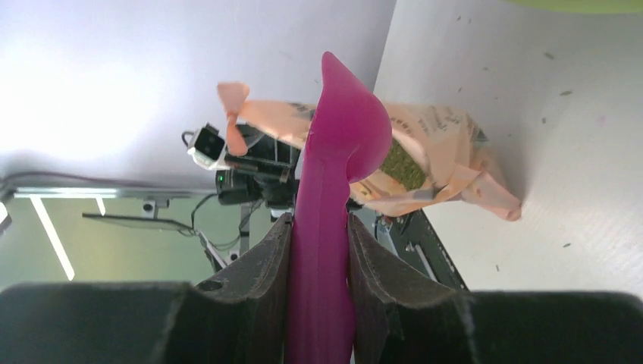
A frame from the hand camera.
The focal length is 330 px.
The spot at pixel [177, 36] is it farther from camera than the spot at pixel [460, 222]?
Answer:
Yes
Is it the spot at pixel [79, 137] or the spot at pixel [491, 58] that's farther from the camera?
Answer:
spot at pixel [79, 137]
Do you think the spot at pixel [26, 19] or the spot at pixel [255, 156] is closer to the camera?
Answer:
spot at pixel [255, 156]
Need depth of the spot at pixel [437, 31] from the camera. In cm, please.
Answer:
52.4
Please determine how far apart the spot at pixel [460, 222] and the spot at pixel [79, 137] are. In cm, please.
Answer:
91.5
